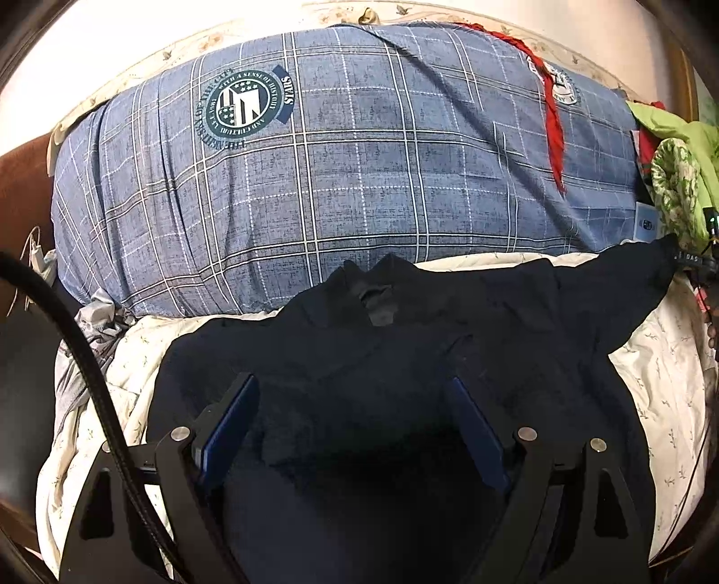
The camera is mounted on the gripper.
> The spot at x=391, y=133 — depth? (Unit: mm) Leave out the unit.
337
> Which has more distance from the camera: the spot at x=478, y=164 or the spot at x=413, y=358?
spot at x=478, y=164
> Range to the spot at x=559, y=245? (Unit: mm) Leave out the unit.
391
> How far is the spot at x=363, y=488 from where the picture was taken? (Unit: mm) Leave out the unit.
171
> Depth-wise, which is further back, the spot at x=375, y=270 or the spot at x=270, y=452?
spot at x=375, y=270
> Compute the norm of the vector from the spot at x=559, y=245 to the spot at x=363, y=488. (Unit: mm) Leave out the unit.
485
